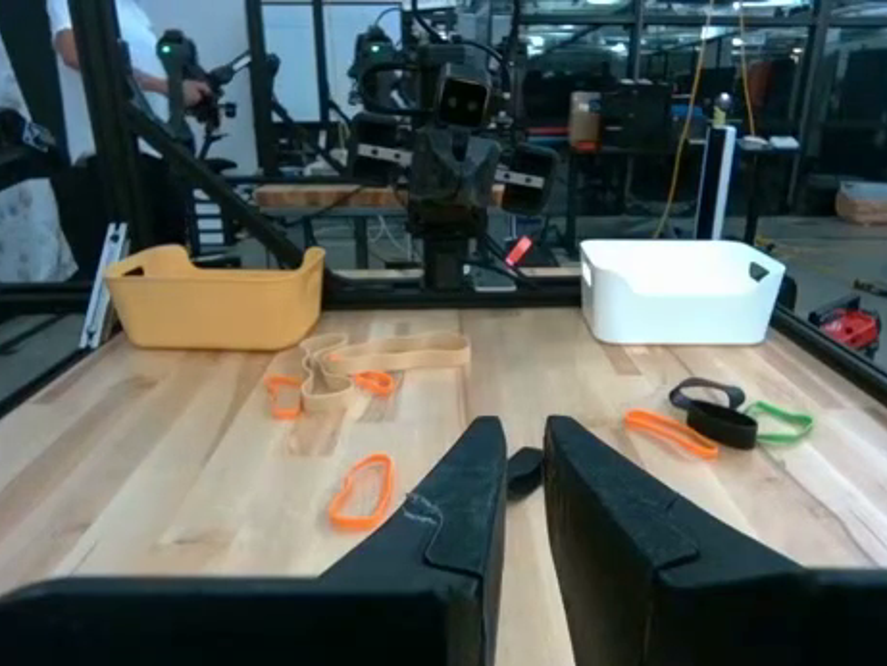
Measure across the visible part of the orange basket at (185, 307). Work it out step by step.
Actual span ~ 19.7 cm
Opposite edges: (111, 295), (319, 300)
Span in the image = sqrt((319 - 111)**2 + (300 - 295)**2) = 208 px
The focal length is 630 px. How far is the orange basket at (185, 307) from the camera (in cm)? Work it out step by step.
Distance from the camera = focal length * actual span / span in the image = 630 * 19.7 / 208 = 59.7 cm
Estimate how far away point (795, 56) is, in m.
4.337
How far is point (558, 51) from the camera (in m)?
4.072
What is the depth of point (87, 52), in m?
0.629
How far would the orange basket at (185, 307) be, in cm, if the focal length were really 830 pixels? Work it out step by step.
Distance from the camera = focal length * actual span / span in the image = 830 * 19.7 / 208 = 78.6 cm
